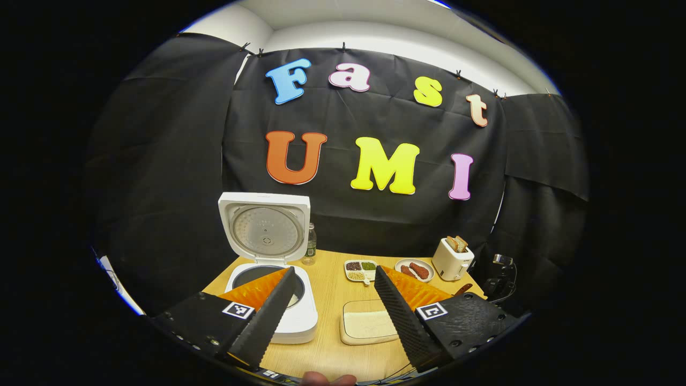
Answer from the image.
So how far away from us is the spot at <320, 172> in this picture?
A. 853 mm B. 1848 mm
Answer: A
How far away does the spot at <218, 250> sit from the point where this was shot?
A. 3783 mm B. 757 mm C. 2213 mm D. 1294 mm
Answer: B
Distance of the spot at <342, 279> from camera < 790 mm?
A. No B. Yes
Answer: B
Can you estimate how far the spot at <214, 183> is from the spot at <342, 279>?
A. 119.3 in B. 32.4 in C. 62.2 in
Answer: B
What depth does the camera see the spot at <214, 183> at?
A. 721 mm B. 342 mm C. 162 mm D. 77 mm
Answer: A
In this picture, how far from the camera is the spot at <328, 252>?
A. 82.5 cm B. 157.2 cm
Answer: A
